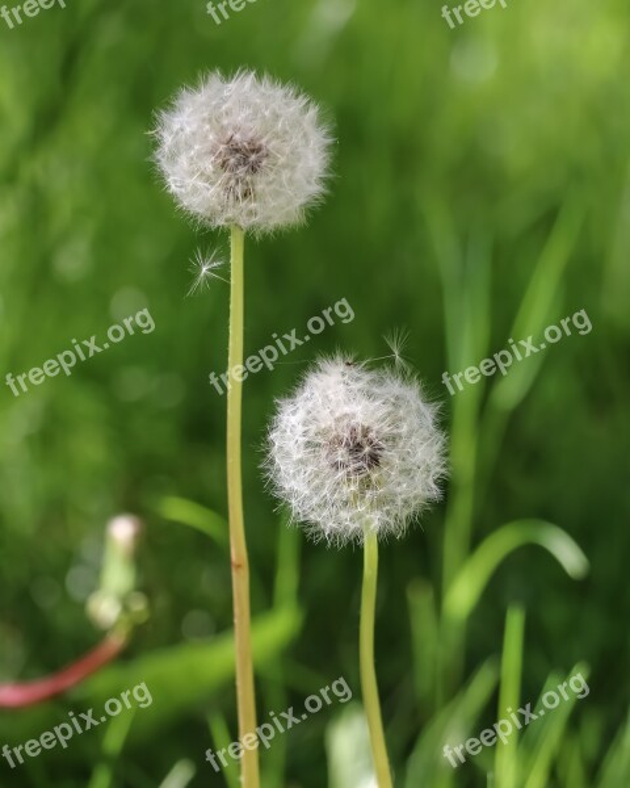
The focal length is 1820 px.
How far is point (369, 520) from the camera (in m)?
0.406
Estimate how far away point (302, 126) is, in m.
0.437
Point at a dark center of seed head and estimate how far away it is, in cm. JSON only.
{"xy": [356, 451], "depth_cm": 40.7}
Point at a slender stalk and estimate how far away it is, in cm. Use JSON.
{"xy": [239, 519], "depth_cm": 41.5}
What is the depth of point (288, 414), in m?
0.420
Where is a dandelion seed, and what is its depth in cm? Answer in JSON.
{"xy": [356, 452], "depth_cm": 40.7}
